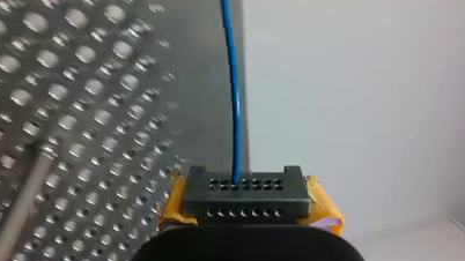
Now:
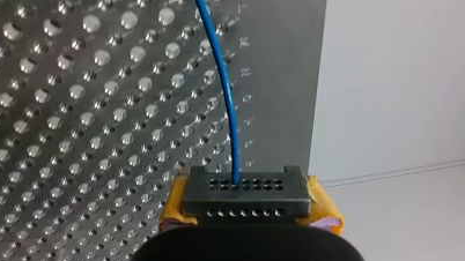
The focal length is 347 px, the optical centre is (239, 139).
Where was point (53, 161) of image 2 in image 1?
out of view
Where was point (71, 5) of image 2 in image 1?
[57, 219]
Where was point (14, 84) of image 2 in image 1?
out of view
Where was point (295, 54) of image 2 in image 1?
hidden
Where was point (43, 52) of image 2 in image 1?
[34, 250]
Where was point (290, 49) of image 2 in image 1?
hidden
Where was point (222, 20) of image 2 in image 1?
hidden
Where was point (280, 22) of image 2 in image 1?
hidden
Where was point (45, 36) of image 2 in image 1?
[36, 240]
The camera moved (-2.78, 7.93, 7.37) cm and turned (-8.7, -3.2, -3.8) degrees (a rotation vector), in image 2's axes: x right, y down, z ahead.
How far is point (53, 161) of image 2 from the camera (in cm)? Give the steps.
In image 1: out of view, so can't triangulate
Depth by eye ~ 23.9 cm
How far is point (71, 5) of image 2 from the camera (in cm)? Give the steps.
In image 1: (57, 219)
Lens distortion: small
Without the rotation = (57, 219) rotated by (8.7, 3.2, 3.8) degrees = (81, 153)
Parallax in y = 153 - 5 = 148 px
Pixels from centre = 153 - 139 = 14 px
Depth = (focal length * move down - pixels from centre * move ahead) / parallax = (347 * 7.93 - 14 * 7.37) / 148 = (2751.71 - 103.18) / 148 = 2648.53 / 148 = 17.9 cm
